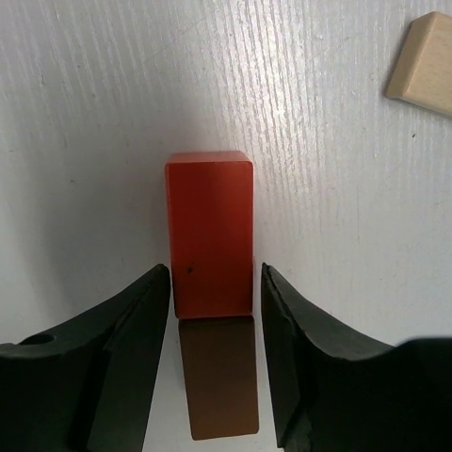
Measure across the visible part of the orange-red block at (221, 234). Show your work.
True size ≈ 2.9 cm
Endpoints: (170, 236), (253, 233)
Size in the image = √((253 − 170)² + (236 − 233)²) = 83 px
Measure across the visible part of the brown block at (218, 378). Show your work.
True size ≈ 2.9 cm
Endpoints: (184, 380), (256, 376)
Size in the image = √((256 − 184)² + (380 − 376)²) = 72 px
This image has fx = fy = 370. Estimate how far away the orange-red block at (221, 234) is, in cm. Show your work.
Distance = focal length × true size ÷ size in the image = 370 × 2.9 ÷ 83 = 12.9 cm
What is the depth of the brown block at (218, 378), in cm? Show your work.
Distance = focal length × true size ÷ size in the image = 370 × 2.9 ÷ 72 = 14.9 cm
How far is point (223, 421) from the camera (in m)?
0.16
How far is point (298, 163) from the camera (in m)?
0.15
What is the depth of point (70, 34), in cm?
13.3
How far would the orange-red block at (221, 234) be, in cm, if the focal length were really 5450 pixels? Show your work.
Distance = focal length × true size ÷ size in the image = 5450 × 2.9 ÷ 83 = 190.4 cm
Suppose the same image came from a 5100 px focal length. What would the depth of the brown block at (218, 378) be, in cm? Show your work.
Distance = focal length × true size ÷ size in the image = 5100 × 2.9 ÷ 72 = 205.4 cm
